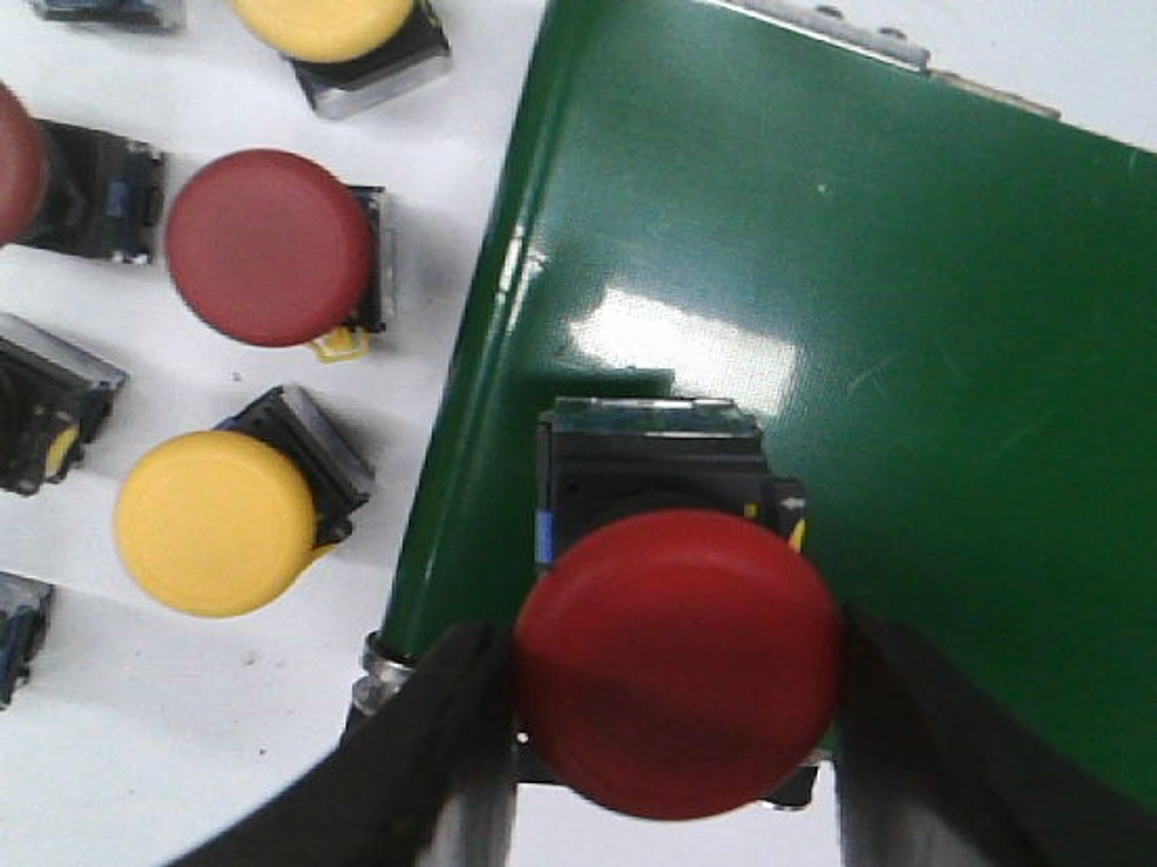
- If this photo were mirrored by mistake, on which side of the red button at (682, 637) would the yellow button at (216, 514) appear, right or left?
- right
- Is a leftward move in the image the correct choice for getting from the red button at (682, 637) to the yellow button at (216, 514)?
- yes
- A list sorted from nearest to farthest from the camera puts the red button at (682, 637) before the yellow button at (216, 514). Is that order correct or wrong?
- correct
